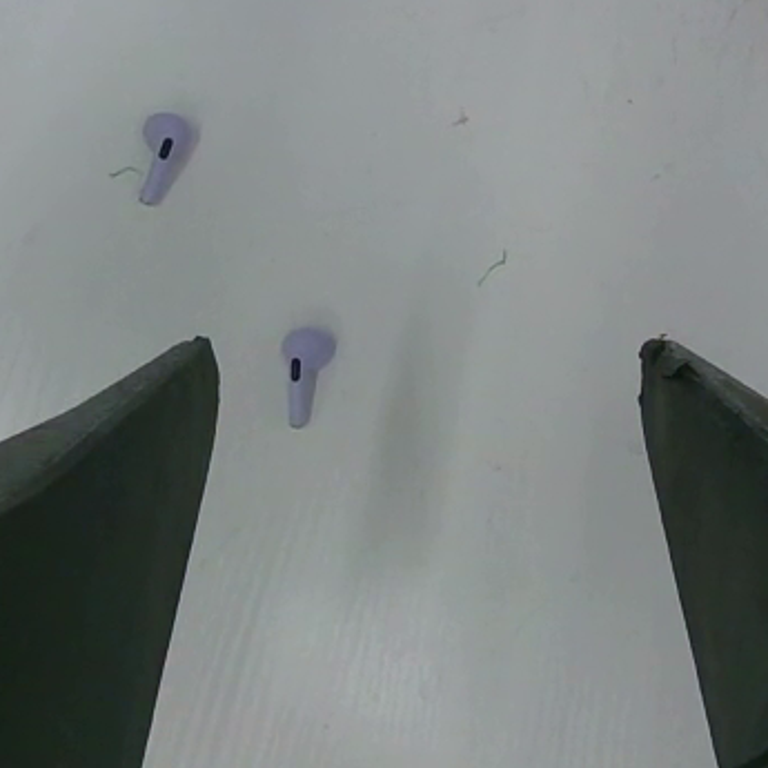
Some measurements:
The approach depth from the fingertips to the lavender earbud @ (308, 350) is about 7.9 centimeters.
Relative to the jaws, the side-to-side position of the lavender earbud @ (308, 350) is 4.1 centimeters left.
